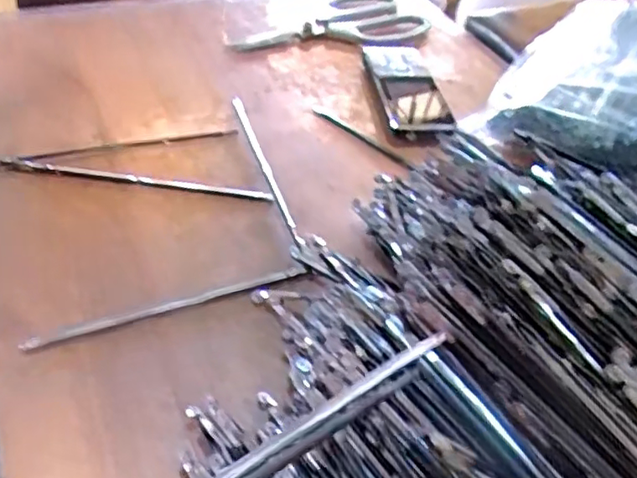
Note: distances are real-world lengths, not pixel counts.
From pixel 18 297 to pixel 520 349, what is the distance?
10.28 inches

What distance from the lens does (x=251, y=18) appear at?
57.9 cm

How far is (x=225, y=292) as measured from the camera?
353mm

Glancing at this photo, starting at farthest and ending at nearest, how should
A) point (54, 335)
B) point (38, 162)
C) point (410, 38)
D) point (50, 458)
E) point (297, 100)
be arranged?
point (410, 38)
point (297, 100)
point (38, 162)
point (54, 335)
point (50, 458)

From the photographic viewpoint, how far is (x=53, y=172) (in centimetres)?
40.6

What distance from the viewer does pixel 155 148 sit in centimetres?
43.6

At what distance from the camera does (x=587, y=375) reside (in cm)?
25.0

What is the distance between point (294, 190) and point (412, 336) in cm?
18.3

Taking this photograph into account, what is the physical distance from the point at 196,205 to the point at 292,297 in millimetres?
102

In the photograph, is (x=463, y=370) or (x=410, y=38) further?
(x=410, y=38)

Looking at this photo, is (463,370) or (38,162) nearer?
(463,370)

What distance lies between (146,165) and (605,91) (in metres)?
0.33

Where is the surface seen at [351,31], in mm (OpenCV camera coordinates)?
(31, -195, 582)

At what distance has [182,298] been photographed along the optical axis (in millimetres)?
346

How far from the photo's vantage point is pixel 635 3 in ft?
1.68

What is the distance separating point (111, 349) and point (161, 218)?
0.333 feet

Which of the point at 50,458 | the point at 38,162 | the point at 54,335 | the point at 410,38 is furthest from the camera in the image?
the point at 410,38

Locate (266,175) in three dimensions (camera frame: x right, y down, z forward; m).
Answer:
(-0.036, -0.043, 0.422)

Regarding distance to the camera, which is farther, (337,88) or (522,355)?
(337,88)

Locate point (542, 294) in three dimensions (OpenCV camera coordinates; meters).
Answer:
(0.092, 0.023, 0.259)

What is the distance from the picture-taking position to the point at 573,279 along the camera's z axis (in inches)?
10.47

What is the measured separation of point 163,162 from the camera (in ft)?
1.40

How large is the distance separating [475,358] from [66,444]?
7.38 inches
